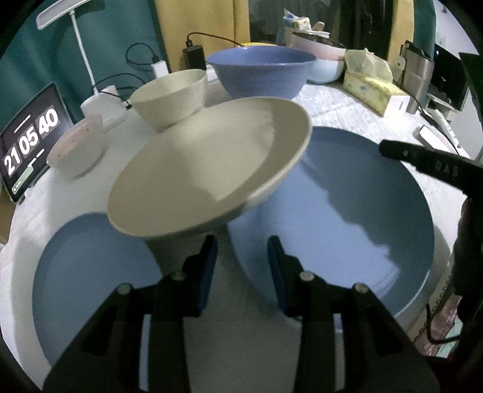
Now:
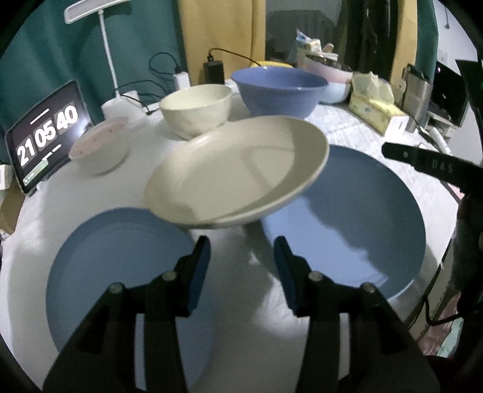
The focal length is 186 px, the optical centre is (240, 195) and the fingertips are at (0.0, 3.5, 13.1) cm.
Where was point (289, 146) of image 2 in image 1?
[269, 129]
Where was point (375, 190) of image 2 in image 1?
[375, 179]
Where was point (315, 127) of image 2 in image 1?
[299, 105]
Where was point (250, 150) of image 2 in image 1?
[224, 138]
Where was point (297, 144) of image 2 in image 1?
[277, 126]
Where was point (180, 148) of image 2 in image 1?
[151, 142]
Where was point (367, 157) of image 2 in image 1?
[364, 140]
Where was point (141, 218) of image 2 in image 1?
[109, 225]
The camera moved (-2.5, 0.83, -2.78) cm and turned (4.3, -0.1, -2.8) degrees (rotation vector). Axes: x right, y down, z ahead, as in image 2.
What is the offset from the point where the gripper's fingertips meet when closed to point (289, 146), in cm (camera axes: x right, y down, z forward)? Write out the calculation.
In image 1: (269, 129)
Lens distortion: small
With the camera's turn undone = (269, 129) rotated by (-4.3, 0.1, 2.8) degrees = (271, 146)
Disparity in x = 271 - 289 = -18 px
Pixels from centre = 271 - 240 = 31 px
Depth = (focal length * move right - pixels from centre * move ahead) / disparity = (186 * (-2.5) - 31 * (-2.78)) / (-18) = (-465 - (-86.18)) / (-18) = -378.82 / (-18) = 21.0 cm
Right of the camera ≈ 5.9 cm
Down from the camera ≈ -5.9 cm
From the fingertips = (right, down, depth) - fingertips = (5.9, -5.9, 21.0) - (0.0, 3.5, 13.1) = (5.9, -9.4, 7.9) cm
Between the fingers? no
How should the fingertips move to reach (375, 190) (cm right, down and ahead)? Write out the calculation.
In image 1: (375, 179)
Lens distortion: large, but it has little effect on this depth
With the camera's turn undone = (375, 179) rotated by (-4.3, 0.1, 2.8) degrees = (375, 200)
Disparity in y = 200 - 190 = 10 px
Pixels from centre = 200 - 195 = 5 px
Depth = (focal length * move down - pixels from centre * move ahead) / disparity = (186 * 0.83 - 5 * (-2.78)) / 10 = (154.38 - (-13.9)) / 10 = 168.28 / 10 = 16.8 cm
Right of the camera ≈ 15.2 cm
Down from the camera ≈ -0.6 cm
From the fingertips = (right, down, depth) - fingertips = (15.2, -0.6, 16.8) - (0.0, 3.5, 13.1) = (15.2, -4.1, 3.7) cm
Between the fingers? no
